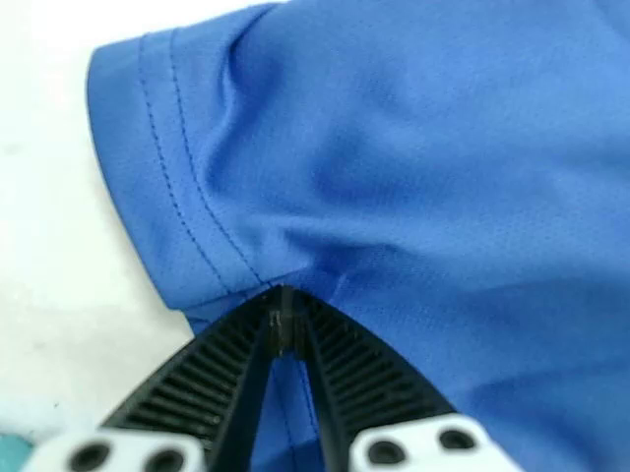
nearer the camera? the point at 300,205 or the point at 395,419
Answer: The point at 395,419
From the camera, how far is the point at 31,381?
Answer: Roughly 13.8 cm
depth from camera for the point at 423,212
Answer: Roughly 12.1 cm
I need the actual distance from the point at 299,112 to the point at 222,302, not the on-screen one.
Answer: Roughly 5.6 cm
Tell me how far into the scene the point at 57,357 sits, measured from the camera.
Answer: Roughly 13.6 cm
